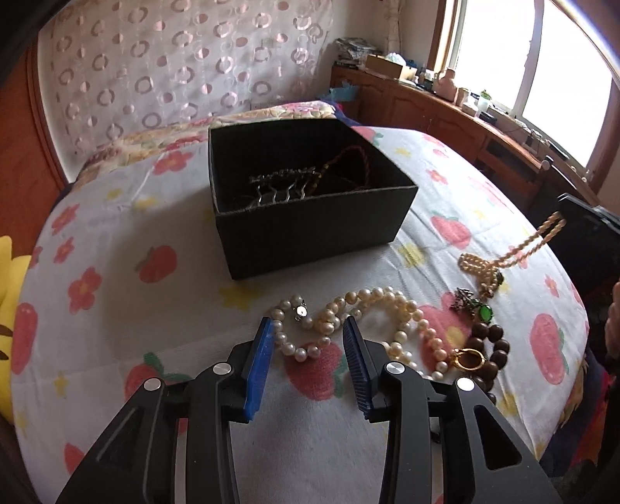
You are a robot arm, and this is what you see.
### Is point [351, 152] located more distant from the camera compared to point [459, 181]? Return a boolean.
False

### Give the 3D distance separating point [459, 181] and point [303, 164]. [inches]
Around 9.2 in

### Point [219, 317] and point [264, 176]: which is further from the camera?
Point [264, 176]

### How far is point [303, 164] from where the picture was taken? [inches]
Around 8.7 in

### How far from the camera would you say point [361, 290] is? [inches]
Around 5.8 in

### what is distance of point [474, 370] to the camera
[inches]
Around 4.2 in

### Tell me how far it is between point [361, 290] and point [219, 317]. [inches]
Around 3.5 in

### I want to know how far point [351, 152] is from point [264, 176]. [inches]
Around 3.2 in

